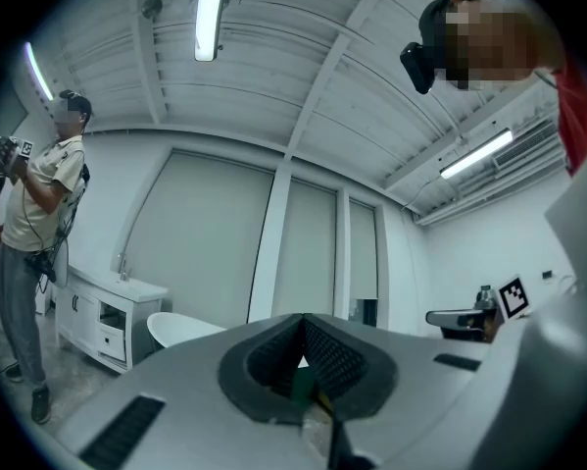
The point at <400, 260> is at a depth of 2.07 meters.
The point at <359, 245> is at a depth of 2.09 meters.
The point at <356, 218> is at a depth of 2.24 meters.
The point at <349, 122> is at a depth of 1.46 meters.
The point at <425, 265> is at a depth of 2.32 meters.
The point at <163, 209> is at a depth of 1.38 meters.
